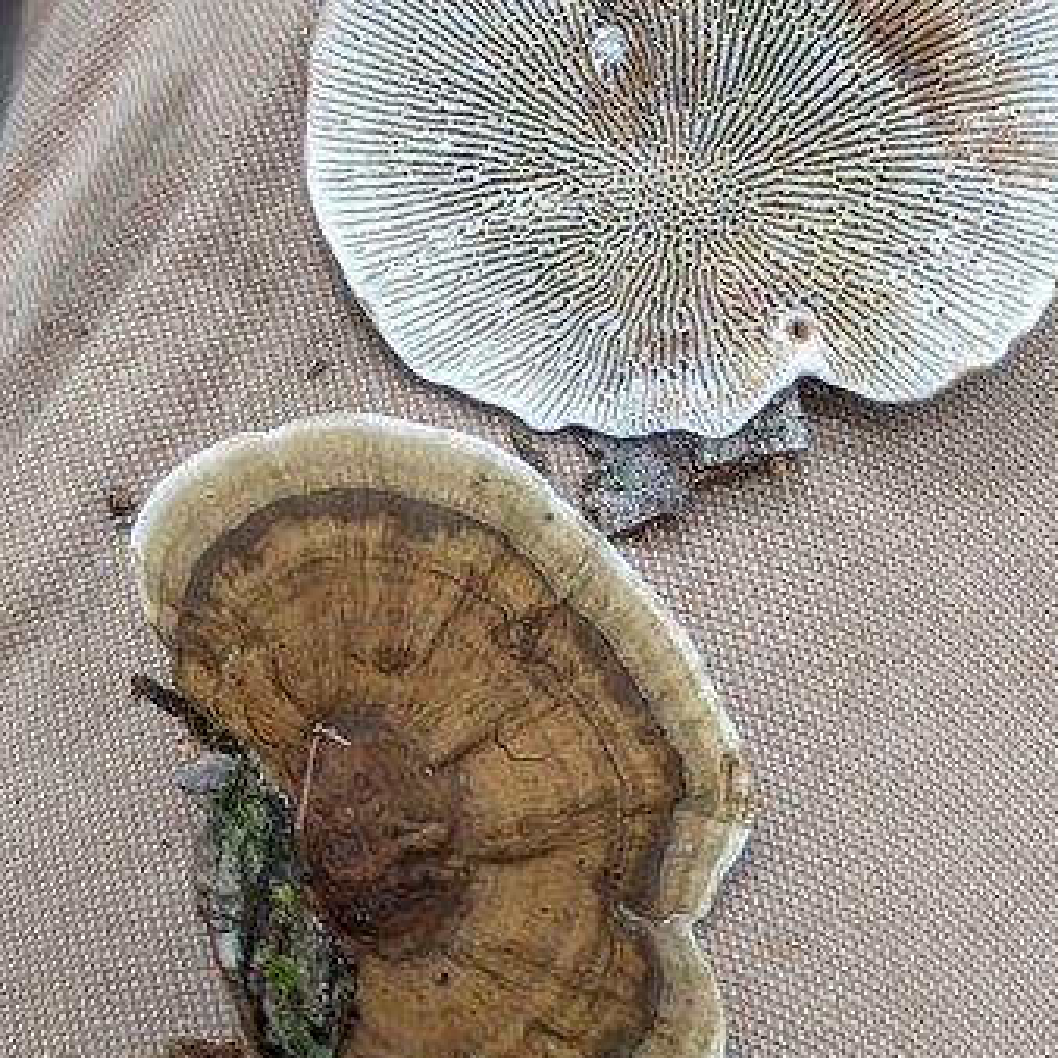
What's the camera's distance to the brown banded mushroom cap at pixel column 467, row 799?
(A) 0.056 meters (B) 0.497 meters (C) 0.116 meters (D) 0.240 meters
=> (D)
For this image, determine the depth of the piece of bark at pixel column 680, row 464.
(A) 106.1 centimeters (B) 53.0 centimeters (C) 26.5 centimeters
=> (C)
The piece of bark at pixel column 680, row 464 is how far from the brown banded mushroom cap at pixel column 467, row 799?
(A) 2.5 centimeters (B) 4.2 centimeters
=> (B)
